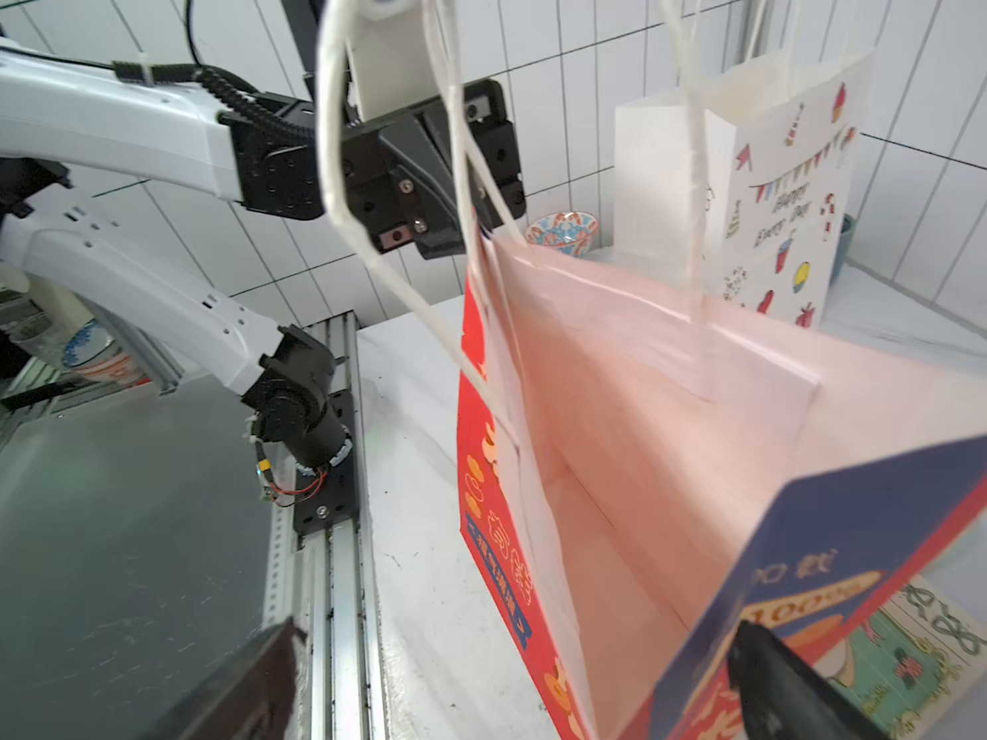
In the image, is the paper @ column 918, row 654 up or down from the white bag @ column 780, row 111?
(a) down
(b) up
a

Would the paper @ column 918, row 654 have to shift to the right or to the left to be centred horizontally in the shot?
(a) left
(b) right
a

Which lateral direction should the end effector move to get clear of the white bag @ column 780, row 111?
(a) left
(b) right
a

